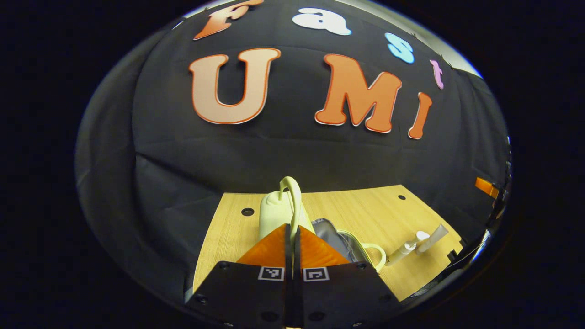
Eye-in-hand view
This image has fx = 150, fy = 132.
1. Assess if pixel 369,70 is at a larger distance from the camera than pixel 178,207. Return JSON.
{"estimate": false}
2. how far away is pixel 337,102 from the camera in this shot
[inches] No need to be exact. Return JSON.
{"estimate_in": 18}
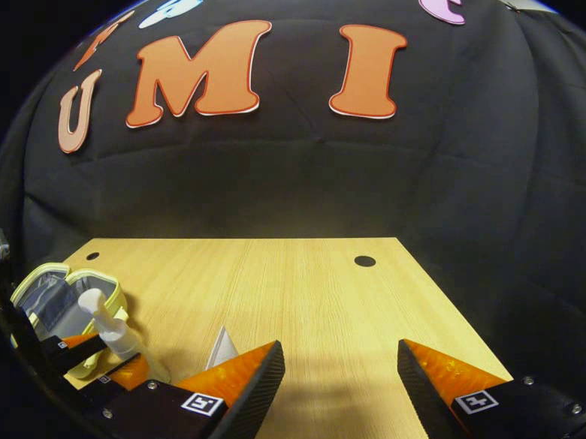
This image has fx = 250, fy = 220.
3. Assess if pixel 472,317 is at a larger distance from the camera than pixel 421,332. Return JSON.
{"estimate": true}
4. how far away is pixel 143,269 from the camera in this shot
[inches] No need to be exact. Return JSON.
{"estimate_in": 21}
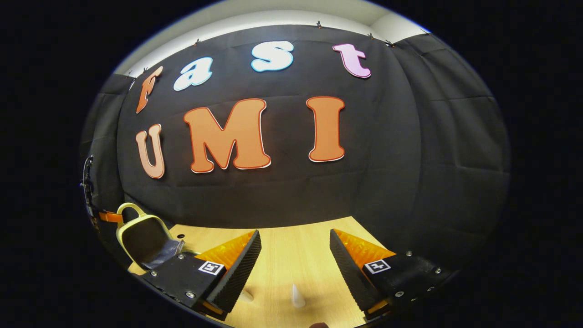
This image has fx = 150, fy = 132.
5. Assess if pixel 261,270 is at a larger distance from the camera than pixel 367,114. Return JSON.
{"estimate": false}
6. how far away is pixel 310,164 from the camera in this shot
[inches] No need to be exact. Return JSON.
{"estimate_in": 24}
